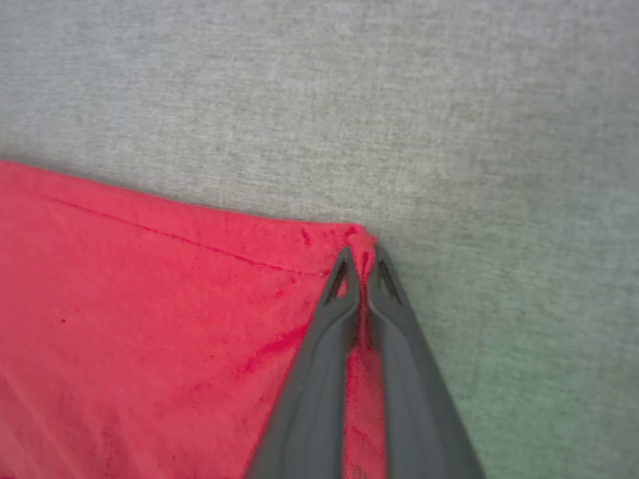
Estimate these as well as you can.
**what is distance of the point at (150,404) to the camera
[a] 0.126 metres
[b] 0.270 metres
[c] 0.028 metres
[d] 0.059 metres**
a

**what is distance of the point at (430,180) to the camera
[a] 0.198 metres
[b] 0.094 metres**
b

**what is distance of the point at (505,336) to the camera
[a] 0.420 metres
[b] 0.088 metres
[c] 0.918 metres
[d] 0.192 metres**
b

**what is distance of the point at (72,58) to the camera
[a] 0.141 metres
[b] 0.235 metres
[c] 0.085 metres**
a

**what is distance of the point at (369,53) to the camera
[a] 0.161 metres
[b] 0.099 metres
[c] 0.061 metres**
b

**what is distance of the point at (233,166) to the camera
[a] 0.210 metres
[b] 0.115 metres**
b

**How far off is the point at (558,231) from whoever took this picture?
[a] 0.040 metres
[b] 0.083 metres
[c] 0.009 metres
[d] 0.019 metres**
b

**How far is it from the point at (150,404) over to the point at (72,58)?
[a] 0.143 metres
[b] 0.100 metres**
a

